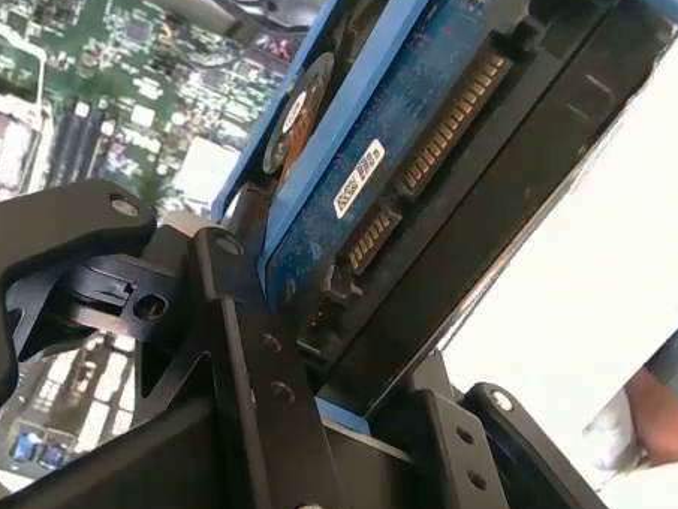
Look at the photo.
(1) what depth is pixel (594, 301) at
Use m.
Solution: Maybe 0.584 meters.
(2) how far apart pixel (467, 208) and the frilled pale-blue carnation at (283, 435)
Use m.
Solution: I don't see the frilled pale-blue carnation anywhere in the frame.
(3) Give the pixel coordinates of the disk.
Solution: (403, 162)
(4) Compare the depth of pixel (541, 50) and pixel (340, 96); which is closer to the camera?
Solution: Pixel (541, 50), I think.
